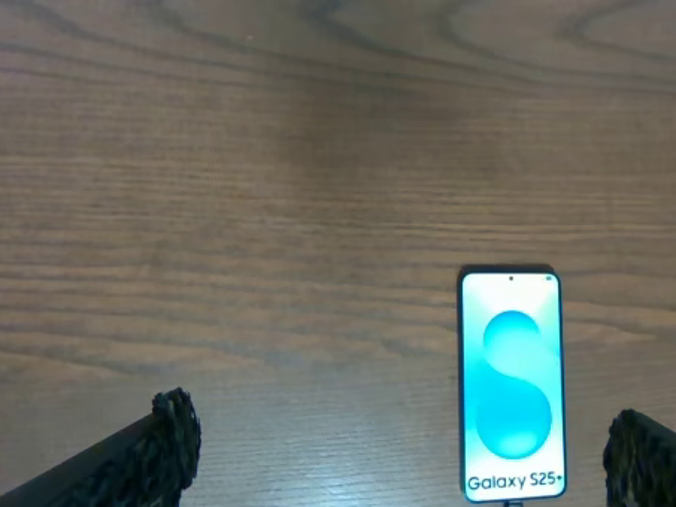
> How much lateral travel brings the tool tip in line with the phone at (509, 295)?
Right: 7.6 centimeters.
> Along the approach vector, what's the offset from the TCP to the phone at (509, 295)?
22.9 centimeters.
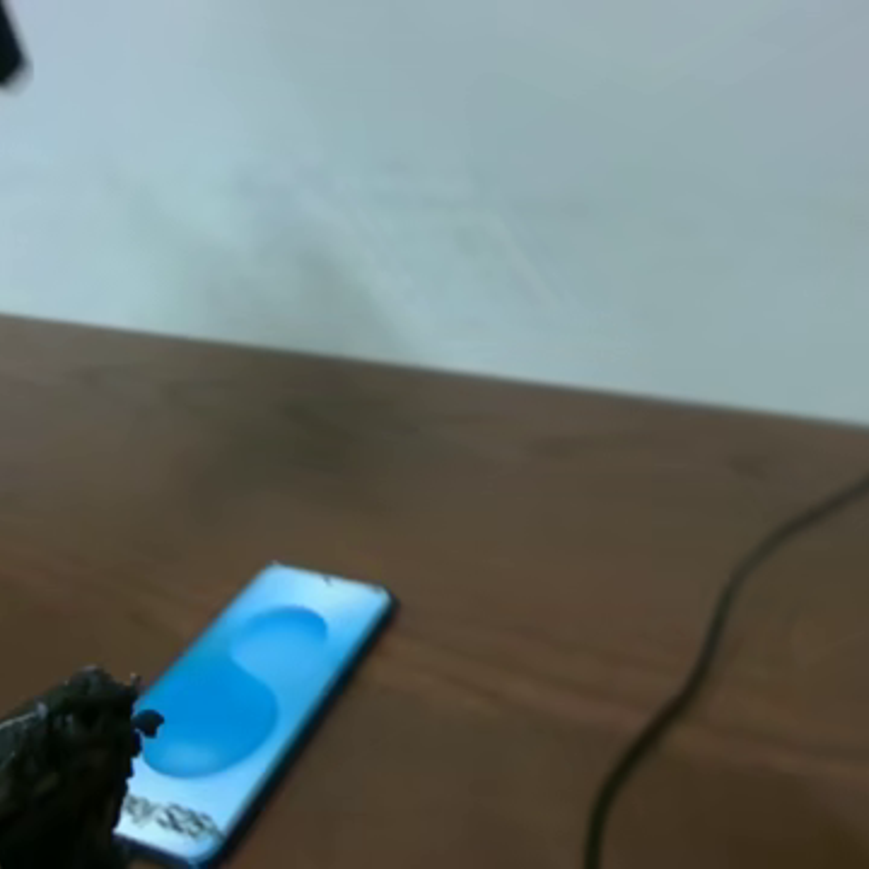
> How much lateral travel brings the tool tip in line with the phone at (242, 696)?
Left: 10.6 centimeters.
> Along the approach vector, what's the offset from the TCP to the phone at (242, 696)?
18.1 centimeters.
